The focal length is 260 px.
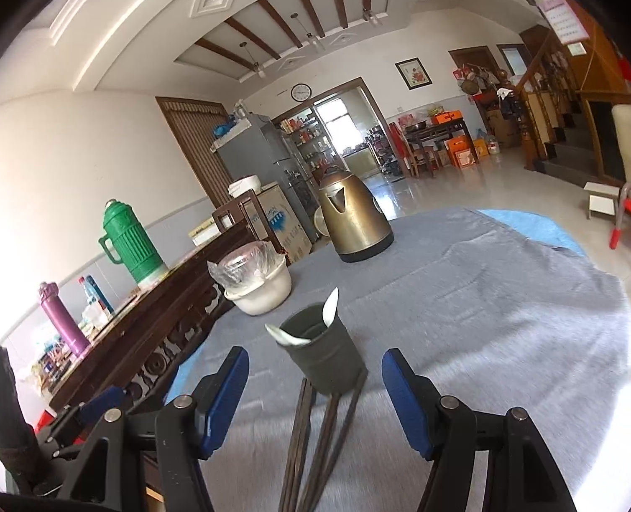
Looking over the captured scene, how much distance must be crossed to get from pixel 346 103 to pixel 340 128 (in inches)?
20.09

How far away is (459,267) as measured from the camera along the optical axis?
399mm

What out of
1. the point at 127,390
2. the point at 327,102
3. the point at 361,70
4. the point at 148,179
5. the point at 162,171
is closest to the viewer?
the point at 127,390

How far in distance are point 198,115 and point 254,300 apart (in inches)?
132.11

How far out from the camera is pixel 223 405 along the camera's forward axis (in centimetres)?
8.1

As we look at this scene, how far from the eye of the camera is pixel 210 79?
109.03 inches

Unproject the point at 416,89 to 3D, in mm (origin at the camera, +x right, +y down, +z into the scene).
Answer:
(1762, -2984, 3595)

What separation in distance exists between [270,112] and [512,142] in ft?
14.257

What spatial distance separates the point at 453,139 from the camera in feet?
10.812

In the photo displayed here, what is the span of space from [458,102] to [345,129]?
2.214 m

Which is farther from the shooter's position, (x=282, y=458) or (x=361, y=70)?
(x=361, y=70)

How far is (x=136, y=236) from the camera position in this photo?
69.7 cm

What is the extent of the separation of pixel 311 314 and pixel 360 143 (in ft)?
15.713

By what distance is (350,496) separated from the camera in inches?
6.24

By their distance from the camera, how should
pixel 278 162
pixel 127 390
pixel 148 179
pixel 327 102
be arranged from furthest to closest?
1. pixel 327 102
2. pixel 278 162
3. pixel 148 179
4. pixel 127 390

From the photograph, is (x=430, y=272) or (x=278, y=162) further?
(x=278, y=162)

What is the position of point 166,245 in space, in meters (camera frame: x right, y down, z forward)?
(-1.193, -0.109, 1.824)

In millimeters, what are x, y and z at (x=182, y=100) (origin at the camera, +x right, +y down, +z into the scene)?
(-1699, -2091, 2580)

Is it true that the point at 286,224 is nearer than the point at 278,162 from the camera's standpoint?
Yes

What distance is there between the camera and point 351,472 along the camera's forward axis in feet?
0.603

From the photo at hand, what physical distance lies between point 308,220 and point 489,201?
203.1 cm

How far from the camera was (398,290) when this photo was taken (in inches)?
17.19

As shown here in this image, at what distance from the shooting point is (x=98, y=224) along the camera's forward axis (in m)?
1.272
